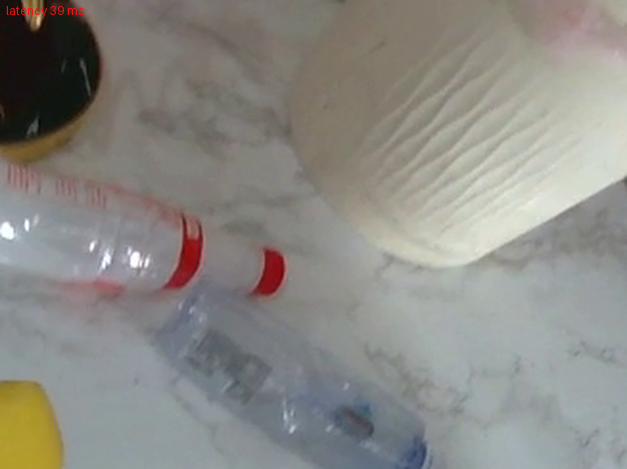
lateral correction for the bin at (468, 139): 1.8 centimetres to the right
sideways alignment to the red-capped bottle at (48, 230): 18.6 centimetres to the left
